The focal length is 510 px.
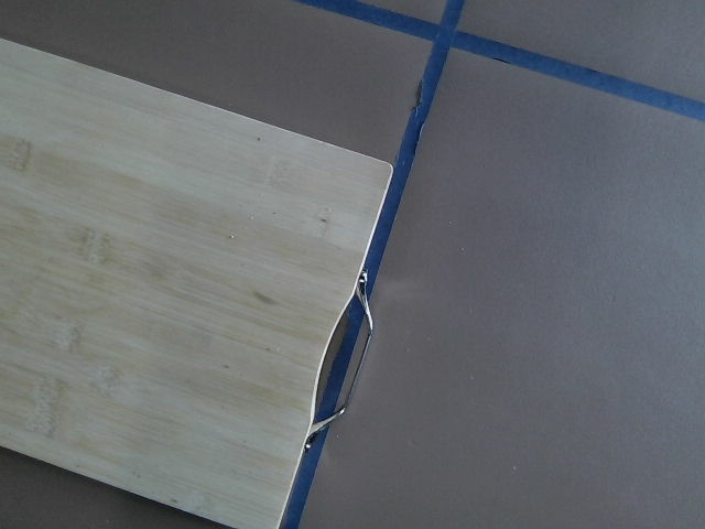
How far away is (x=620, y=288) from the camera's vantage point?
30.9cm

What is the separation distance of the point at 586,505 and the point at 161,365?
0.276 metres

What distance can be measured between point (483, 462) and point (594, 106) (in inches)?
8.95

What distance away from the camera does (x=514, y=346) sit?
31.3 centimetres

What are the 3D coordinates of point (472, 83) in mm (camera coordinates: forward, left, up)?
(308, -71, 109)

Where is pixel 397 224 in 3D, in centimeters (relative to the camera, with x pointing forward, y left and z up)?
(31.3, -2.7, 2.4)

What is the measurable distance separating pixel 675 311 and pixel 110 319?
343 mm

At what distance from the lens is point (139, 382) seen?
31.1 centimetres

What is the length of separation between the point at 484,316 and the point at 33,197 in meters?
0.285

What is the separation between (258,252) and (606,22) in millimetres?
249

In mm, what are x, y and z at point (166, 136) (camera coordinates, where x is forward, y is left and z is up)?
(307, 113, 76)

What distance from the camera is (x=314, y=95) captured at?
313mm

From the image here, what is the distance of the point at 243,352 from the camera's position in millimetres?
308

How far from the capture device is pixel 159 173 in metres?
0.308

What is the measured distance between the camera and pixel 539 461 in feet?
1.033

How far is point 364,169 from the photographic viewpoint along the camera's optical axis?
0.304m

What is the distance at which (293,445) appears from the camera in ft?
1.017

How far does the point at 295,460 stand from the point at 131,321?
131 mm
